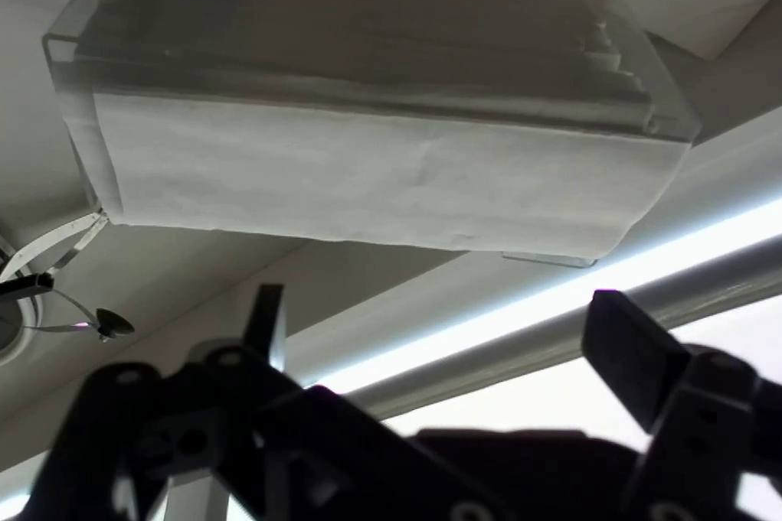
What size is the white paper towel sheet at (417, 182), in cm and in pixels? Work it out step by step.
Physical size: about 24.9 cm
Edges: (79, 155), (654, 201)
Size in pixels = sqrt((654 - 79)^2 + (201 - 155)^2) = 577 px
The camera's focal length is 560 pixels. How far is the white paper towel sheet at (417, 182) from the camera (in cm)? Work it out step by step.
Depth = focal length * physical size / size in pixels = 560 * 24.9 / 577 = 24.2 cm
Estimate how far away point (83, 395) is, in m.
0.102
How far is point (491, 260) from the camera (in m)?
0.432
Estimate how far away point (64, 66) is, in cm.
21.2
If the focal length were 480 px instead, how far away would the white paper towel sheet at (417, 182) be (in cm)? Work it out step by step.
Depth = focal length * physical size / size in pixels = 480 * 24.9 / 577 = 20.7 cm
